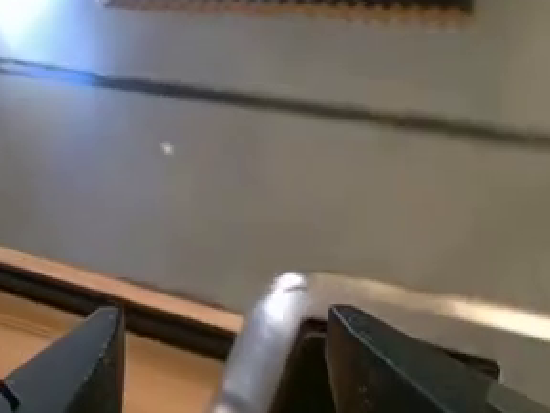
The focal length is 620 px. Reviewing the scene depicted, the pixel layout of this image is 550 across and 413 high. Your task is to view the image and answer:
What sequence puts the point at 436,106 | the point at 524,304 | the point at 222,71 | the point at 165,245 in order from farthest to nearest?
the point at 222,71 → the point at 436,106 → the point at 165,245 → the point at 524,304

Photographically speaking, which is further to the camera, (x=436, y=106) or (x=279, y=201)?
(x=436, y=106)

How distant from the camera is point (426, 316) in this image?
288 mm

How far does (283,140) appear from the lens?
2009mm

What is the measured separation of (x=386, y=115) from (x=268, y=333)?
1.813m

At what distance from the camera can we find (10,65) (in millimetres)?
2466

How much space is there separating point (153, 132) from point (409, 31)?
1000mm

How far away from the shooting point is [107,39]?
253.6cm

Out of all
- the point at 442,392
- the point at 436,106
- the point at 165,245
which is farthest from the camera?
the point at 436,106

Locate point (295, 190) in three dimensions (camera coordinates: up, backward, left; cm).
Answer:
(4.6, -185.3, -5.0)

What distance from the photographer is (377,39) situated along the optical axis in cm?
234.2

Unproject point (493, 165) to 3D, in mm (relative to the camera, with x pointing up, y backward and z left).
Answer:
(113, -1864, -599)

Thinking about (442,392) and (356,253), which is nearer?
(442,392)

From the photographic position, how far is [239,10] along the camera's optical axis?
2576 millimetres

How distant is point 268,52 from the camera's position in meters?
2.352

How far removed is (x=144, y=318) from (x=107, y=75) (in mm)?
1999

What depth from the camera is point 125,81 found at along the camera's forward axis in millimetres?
2310

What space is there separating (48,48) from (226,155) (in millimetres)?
1096

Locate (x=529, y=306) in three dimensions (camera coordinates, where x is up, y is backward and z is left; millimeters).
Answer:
(-234, -1537, -577)

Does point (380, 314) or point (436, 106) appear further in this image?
point (436, 106)

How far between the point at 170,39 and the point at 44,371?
100.08 inches

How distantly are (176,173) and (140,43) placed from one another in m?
0.812

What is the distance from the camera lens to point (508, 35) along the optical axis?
89.97 inches
